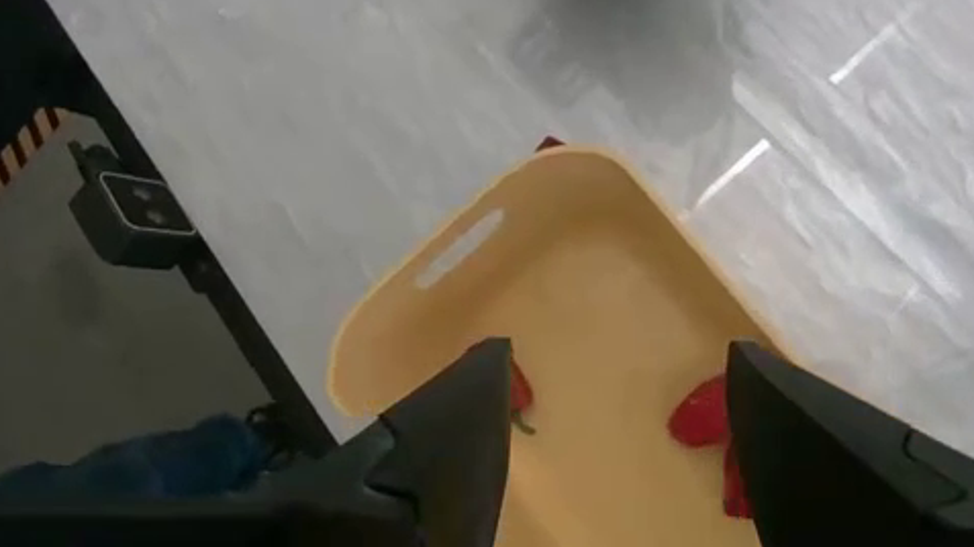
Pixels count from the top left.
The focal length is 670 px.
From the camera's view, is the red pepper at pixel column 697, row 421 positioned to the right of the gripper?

Yes.

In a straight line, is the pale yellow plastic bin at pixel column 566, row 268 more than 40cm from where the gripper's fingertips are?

No.

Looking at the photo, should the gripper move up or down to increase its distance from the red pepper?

up

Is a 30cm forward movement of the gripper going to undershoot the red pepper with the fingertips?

No.

